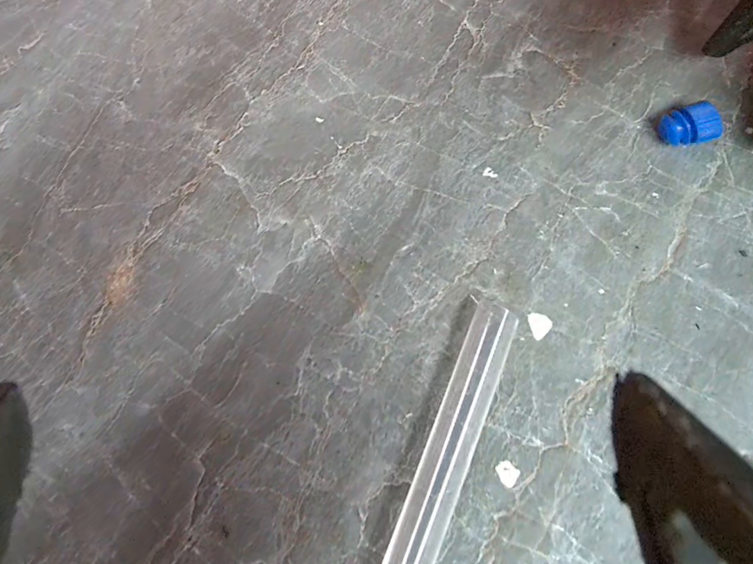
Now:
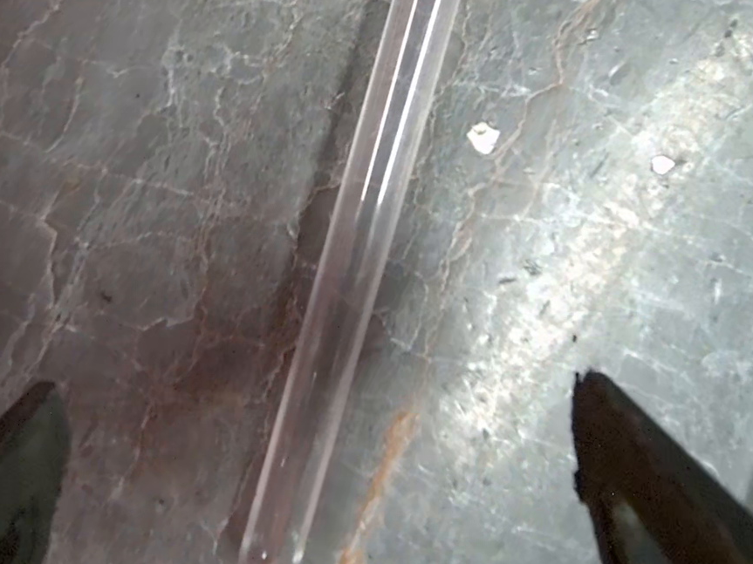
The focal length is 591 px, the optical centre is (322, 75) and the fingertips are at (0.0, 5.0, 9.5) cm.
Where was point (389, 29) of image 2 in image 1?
[448, 375]
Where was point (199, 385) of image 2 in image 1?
out of view
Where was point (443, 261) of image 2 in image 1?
out of view
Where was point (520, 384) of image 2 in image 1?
out of view
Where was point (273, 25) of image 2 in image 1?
[371, 354]
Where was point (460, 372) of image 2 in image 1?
out of view
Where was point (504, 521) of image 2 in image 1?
out of view
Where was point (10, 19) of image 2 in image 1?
[214, 315]
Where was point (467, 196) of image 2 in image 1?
[492, 519]
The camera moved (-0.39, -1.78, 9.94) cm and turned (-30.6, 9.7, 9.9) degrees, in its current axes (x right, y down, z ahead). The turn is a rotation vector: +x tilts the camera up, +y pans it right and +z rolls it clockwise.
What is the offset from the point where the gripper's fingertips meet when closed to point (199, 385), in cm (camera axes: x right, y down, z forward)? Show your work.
In image 1: out of view, so can't triangulate
Estimated depth ≈ 14.1 cm
Right of the camera ≈ -2.9 cm
Down from the camera ≈ 6.9 cm
From the fingertips = (right, down, depth) − fingertips = (-2.9, 6.9, 14.1) − (0.0, 5.0, 9.5) = (-2.9, 1.9, 4.6) cm
Would the fingertips close on that exact spot? no
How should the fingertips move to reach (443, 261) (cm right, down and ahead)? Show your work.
In image 1: out of view, so can't triangulate
Estimated depth ≈ 14.2 cm
Right of the camera ≈ 2.9 cm
Down from the camera ≈ 4.2 cm
From the fingertips = (right, down, depth) − fingertips = (2.9, 4.2, 14.2) − (0.0, 5.0, 9.5) = (2.9, -0.8, 4.7) cm
Would the fingertips close on that exact spot? no
